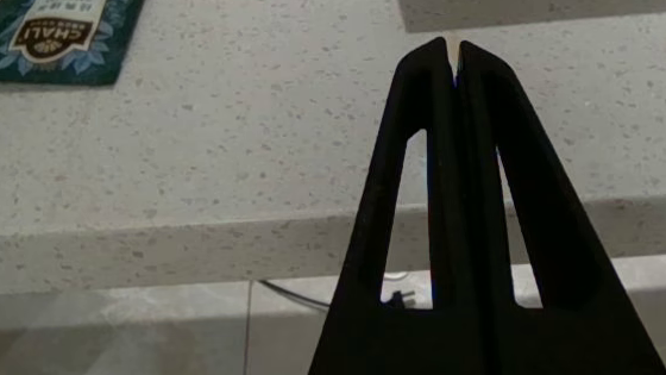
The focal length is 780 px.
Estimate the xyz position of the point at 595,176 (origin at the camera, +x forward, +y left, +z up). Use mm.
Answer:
(303, -106, 5)

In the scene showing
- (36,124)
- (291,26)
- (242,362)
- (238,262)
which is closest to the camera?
(238,262)

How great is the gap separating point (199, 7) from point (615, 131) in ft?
0.715

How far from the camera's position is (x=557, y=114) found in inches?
12.93

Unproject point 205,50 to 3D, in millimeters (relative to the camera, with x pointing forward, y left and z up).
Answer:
(372, 61, 67)

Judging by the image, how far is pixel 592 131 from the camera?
321 millimetres

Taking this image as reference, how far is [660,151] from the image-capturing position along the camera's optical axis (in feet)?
1.020

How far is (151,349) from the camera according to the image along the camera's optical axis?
1.299 meters

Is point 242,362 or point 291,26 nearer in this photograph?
point 291,26

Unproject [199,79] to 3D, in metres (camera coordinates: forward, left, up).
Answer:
(0.357, 0.061, 0.051)

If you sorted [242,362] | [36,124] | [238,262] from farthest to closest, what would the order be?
[242,362] > [36,124] > [238,262]

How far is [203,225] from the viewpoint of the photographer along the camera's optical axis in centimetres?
29.8

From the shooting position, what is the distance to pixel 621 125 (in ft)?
1.057

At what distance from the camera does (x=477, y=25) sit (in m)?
0.378

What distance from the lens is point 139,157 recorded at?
0.324 metres

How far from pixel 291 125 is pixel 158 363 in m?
1.032

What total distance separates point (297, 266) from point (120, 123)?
0.102 meters

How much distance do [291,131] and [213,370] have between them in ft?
3.296

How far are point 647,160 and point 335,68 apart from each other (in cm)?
14.5

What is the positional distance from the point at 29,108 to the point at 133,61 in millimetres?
52

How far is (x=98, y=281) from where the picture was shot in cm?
32.0

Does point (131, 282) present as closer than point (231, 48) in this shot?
Yes
